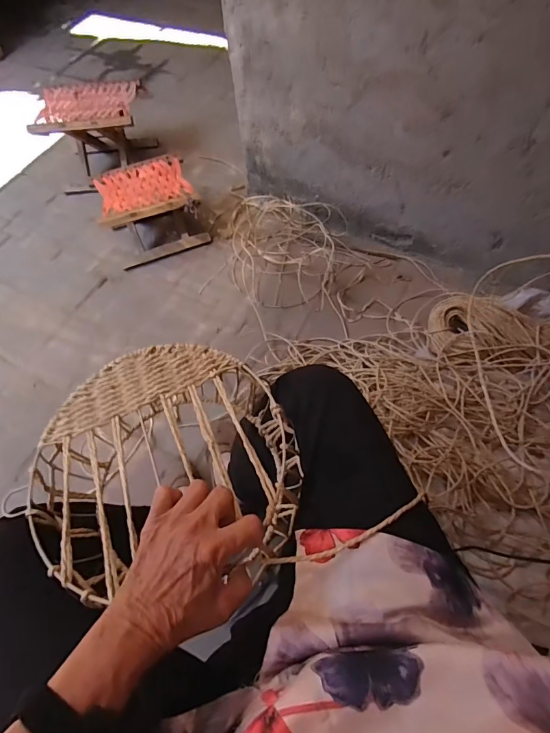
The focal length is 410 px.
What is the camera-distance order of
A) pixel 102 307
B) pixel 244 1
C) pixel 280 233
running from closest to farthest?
1. pixel 244 1
2. pixel 102 307
3. pixel 280 233

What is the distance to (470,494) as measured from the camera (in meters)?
0.82

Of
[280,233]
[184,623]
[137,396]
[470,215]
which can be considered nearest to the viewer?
[184,623]

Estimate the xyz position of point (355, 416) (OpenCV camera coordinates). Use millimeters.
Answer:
(95, 59, 480)

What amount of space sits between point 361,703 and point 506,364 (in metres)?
0.95

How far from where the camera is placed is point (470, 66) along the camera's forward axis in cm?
79.8

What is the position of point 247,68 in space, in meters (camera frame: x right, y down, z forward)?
(-0.068, -0.746, 1.015)

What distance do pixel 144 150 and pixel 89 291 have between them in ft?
2.30

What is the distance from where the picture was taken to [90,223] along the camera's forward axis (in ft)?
4.43

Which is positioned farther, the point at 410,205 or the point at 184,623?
the point at 410,205

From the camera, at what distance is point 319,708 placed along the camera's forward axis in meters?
0.24

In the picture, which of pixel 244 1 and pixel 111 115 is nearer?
pixel 244 1

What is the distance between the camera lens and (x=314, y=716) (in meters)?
0.23

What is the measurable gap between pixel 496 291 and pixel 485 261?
94 millimetres

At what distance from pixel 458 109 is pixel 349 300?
519 mm

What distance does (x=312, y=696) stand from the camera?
0.789 ft

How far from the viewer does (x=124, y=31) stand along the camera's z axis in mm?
2119

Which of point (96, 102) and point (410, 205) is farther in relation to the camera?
point (96, 102)

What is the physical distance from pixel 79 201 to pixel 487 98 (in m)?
1.27

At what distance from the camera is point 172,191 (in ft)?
3.81

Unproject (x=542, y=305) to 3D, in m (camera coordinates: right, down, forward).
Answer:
(0.717, -0.164, 1.090)

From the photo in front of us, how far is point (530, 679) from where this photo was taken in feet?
0.74

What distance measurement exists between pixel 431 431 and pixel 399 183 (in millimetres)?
669
